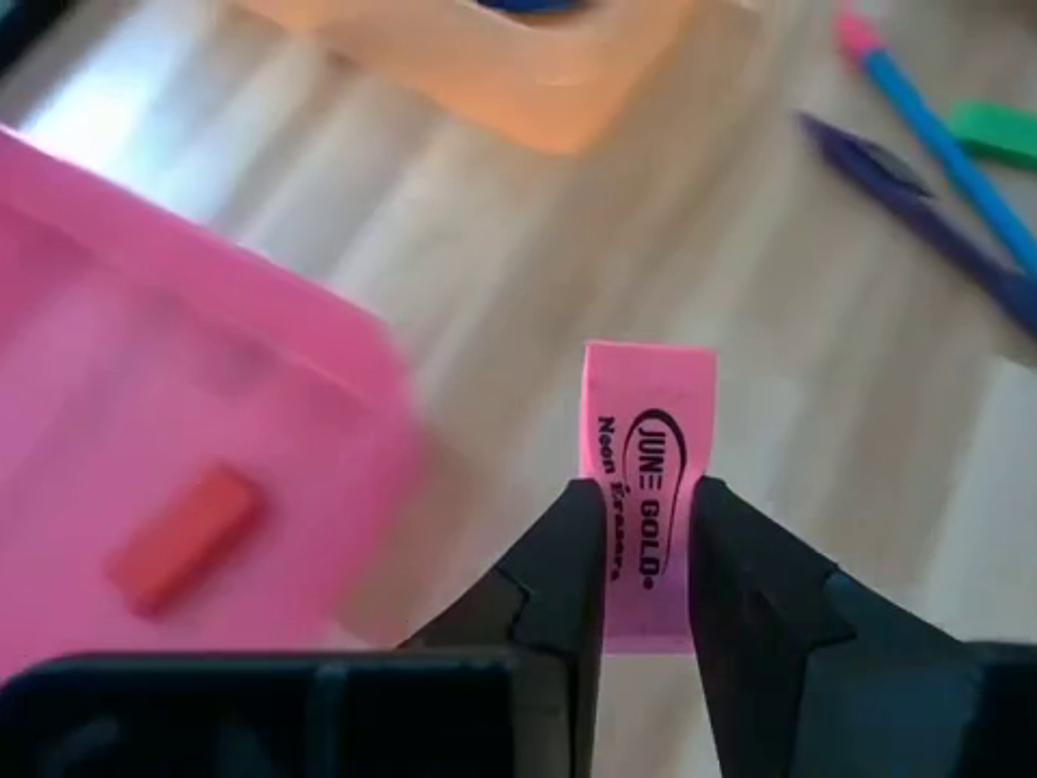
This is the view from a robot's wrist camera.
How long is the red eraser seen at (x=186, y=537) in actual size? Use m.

Roughly 0.049 m at its longest.

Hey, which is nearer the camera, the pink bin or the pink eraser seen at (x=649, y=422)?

That's the pink eraser.

